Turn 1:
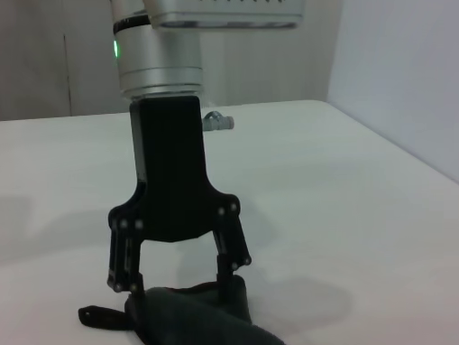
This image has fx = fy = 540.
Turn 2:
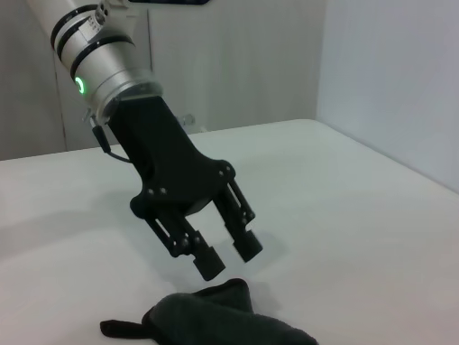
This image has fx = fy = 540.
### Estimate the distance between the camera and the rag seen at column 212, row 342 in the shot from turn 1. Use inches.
14.1 in

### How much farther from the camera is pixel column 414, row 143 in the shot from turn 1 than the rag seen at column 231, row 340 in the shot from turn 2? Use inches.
13.3 in

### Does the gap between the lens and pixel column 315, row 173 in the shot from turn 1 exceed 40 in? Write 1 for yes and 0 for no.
0

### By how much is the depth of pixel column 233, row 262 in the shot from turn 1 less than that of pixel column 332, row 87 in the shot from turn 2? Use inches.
20.5 in

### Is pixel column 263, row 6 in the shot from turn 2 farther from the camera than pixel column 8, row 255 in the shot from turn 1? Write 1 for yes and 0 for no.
1

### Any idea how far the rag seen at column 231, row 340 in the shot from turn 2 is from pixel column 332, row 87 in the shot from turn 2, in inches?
23.5 in

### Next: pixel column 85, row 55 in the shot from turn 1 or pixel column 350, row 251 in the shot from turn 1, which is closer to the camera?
Pixel column 350, row 251 in the shot from turn 1

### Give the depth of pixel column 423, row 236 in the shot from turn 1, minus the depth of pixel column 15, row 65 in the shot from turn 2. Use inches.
-52.3 in

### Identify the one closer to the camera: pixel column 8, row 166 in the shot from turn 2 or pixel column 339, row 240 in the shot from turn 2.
Pixel column 339, row 240 in the shot from turn 2

